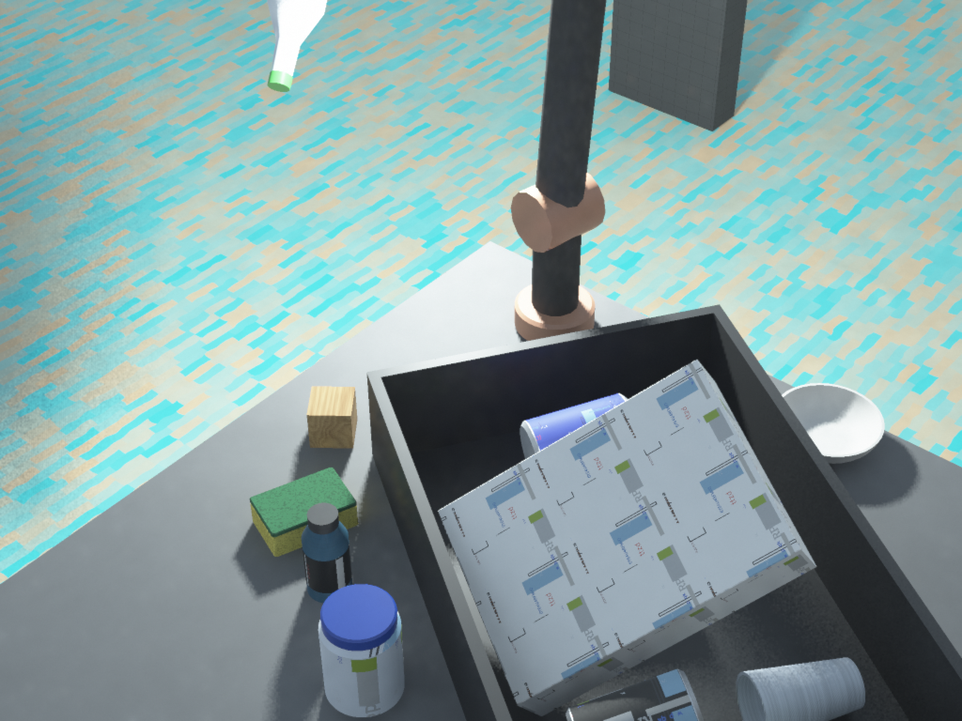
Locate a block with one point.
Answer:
(332, 417)

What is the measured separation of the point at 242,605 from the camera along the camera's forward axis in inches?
59.77

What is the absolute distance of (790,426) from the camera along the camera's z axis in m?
1.538

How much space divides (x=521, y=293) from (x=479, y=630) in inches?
19.76

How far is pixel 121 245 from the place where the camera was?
119.23 inches

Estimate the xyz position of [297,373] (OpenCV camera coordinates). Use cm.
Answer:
(-32.7, 2.3, 272.5)

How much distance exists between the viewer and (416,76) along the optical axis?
354.1 cm

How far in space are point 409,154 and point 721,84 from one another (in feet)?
2.253

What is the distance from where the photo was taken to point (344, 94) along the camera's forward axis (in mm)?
3479

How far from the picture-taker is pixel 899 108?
342.1cm

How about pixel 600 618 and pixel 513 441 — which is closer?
pixel 600 618

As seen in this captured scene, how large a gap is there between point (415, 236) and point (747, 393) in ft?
4.931

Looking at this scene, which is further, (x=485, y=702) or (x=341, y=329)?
(x=341, y=329)

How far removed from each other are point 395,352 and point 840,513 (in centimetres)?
59.1

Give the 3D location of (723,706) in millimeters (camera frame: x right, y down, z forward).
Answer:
(225, 320, 1417)

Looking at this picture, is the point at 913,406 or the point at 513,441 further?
the point at 913,406

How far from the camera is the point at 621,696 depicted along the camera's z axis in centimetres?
132.6

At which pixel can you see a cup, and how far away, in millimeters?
[800, 691], 1356 millimeters

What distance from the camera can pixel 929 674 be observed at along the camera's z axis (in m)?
1.348
